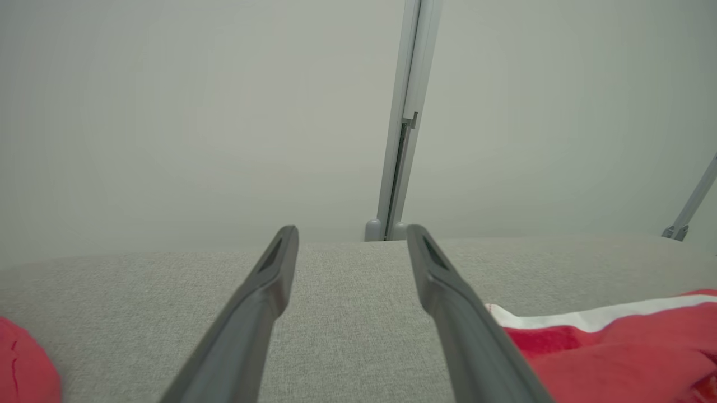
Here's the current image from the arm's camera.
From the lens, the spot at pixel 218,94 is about 51.3 centimeters away.
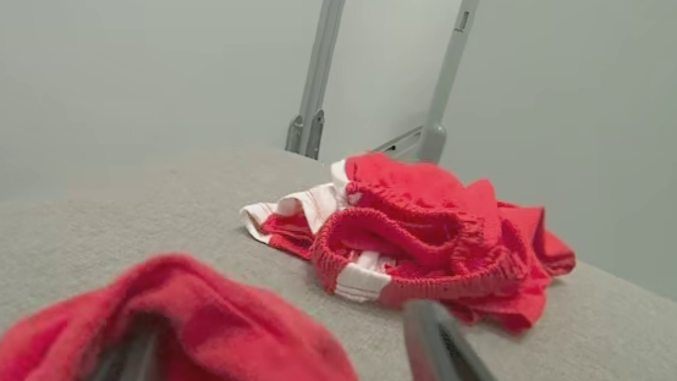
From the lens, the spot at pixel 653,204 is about 96.2 centimeters away.
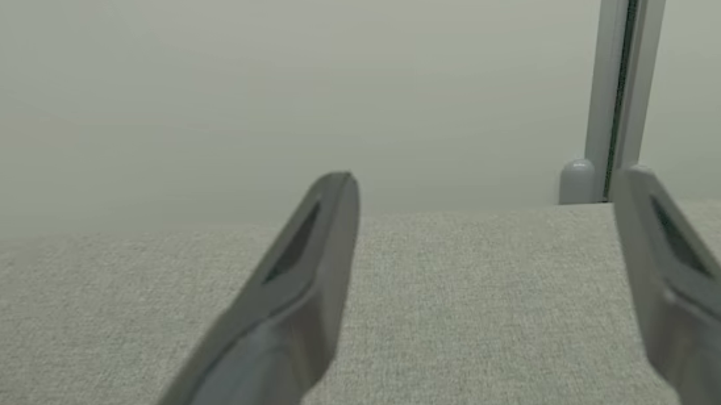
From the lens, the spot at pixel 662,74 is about 63.6 centimeters away.
